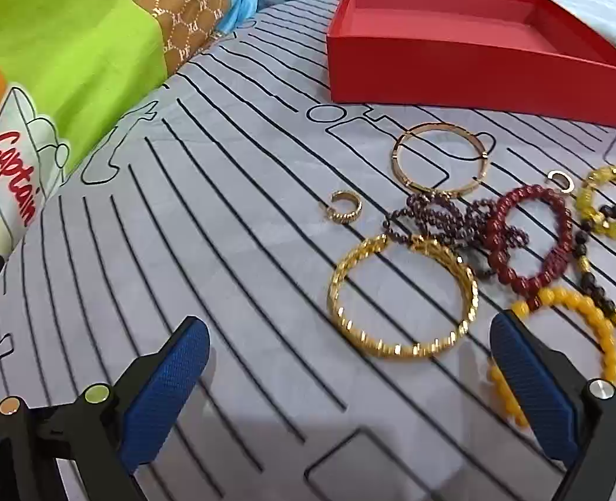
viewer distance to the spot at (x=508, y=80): 0.187 metres.
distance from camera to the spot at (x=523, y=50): 0.167 metres.
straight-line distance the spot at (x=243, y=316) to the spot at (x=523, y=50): 0.216 metres.
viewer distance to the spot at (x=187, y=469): 0.110 metres.
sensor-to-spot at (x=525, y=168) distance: 0.177 metres.
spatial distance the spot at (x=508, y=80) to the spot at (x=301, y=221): 0.161 metres.
